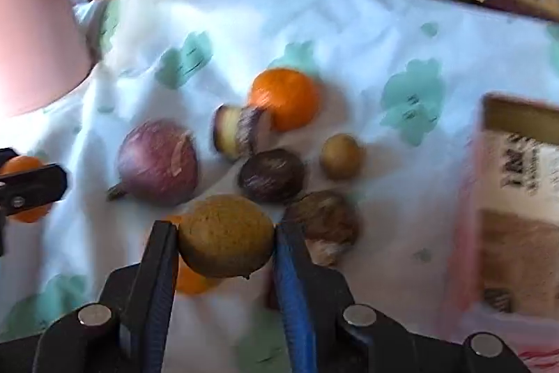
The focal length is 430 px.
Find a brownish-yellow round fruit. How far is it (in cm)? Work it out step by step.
Position in the image: (226, 236)
Opposite edges: (214, 195), (238, 276)
Span in pixels = √((238 - 214)² + (276 - 195)²) = 84 px
Physical span ≈ 2.4 cm
Depth = focal length · physical span / span in pixels = 430 · 2.4 / 84 = 12.3 cm
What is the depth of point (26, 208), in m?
0.18
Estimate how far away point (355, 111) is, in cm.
29.0
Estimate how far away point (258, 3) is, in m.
0.34
